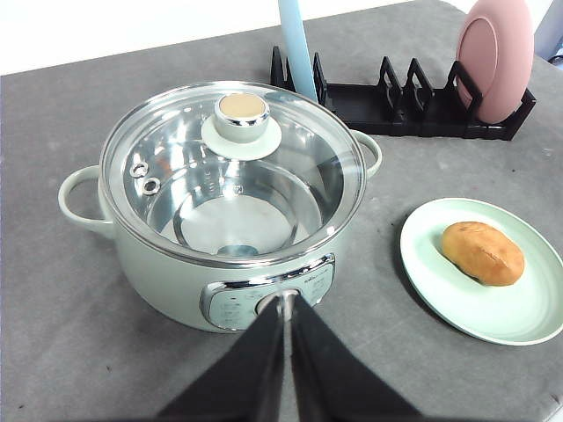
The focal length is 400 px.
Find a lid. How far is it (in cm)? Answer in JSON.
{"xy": [185, 185], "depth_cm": 44.5}
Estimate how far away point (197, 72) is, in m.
0.71
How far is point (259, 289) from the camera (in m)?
0.32
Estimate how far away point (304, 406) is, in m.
0.10
